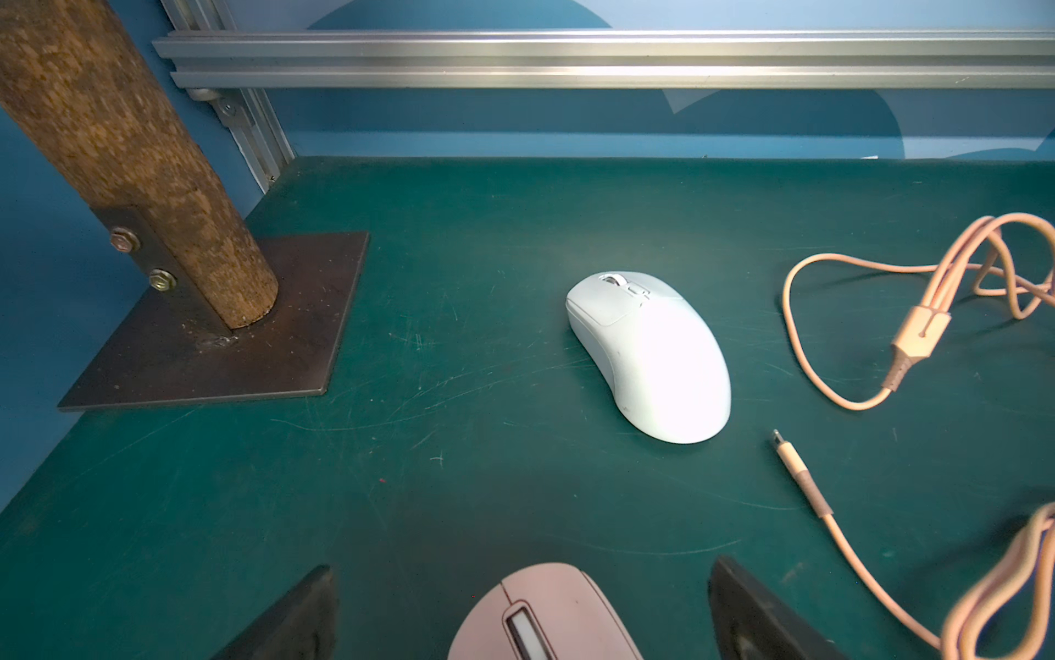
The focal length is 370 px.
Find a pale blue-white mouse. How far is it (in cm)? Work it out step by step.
Pixel: (649, 353)
Edges: (607, 272), (705, 439)
Size in pixels = √((705 - 607)² + (439 - 272)²) = 194 px
Actual size ≈ 9.9 cm
Distance = focal length × actual size / size in pixels = 370 × 9.9 / 194 = 18.9 cm
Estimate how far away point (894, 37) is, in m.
0.295
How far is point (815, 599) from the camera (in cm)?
14.5
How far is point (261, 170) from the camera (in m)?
0.376
